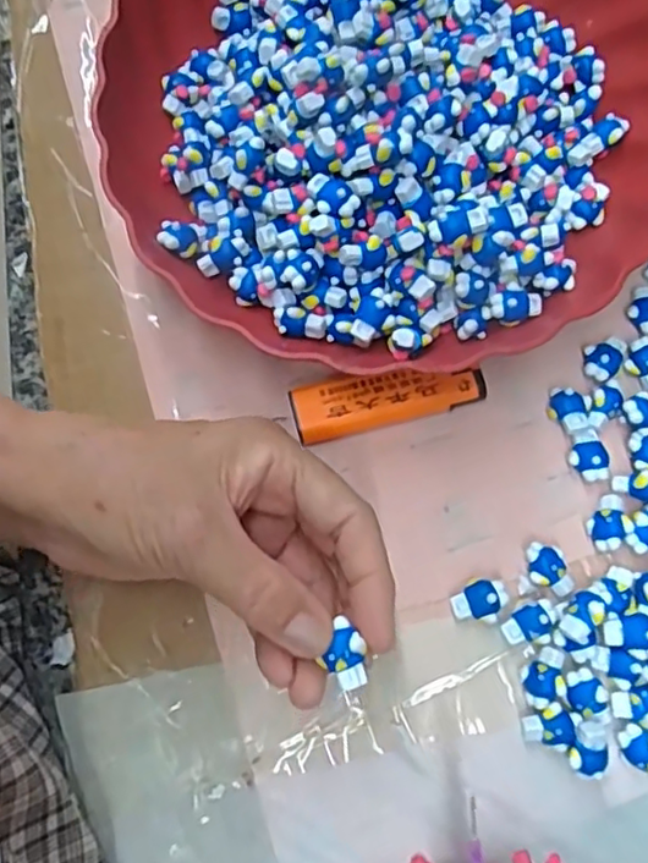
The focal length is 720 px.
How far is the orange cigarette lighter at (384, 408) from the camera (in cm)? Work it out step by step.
Opposite edges: (293, 419), (480, 372)
True size ≈ 8.1 cm
Size in pixels = √((480 − 293)² + (419 − 372)²) = 193 px
Distance from the camera = focal length × true size ÷ size in pixels = 720 × 8.1 ÷ 193 = 30.2 cm
